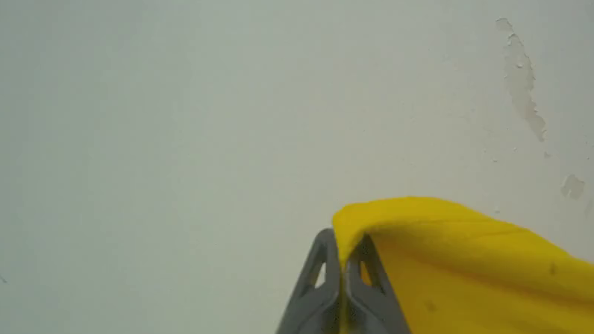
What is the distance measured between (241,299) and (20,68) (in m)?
0.24

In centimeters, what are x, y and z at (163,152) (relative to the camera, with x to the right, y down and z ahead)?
(-10.1, -1.1, 30.1)

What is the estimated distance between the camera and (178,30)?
312 millimetres

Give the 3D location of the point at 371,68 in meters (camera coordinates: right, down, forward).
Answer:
(0.067, -0.090, 0.333)

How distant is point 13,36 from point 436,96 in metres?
0.35

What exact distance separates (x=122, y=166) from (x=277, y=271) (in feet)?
0.46

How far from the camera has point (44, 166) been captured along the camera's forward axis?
1.002ft

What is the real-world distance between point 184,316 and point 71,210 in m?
0.12

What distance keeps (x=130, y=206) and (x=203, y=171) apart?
6.0cm

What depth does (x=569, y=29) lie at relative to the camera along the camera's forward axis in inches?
13.46

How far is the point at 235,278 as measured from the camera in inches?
11.63

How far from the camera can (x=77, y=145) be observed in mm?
306

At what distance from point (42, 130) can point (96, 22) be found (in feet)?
0.30

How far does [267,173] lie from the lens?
0.29 m

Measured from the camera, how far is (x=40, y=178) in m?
0.31

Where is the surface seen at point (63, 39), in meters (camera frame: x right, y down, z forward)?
(-0.178, -0.097, 0.313)

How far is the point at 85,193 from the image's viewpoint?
0.30 metres

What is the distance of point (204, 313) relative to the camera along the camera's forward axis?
0.30 meters
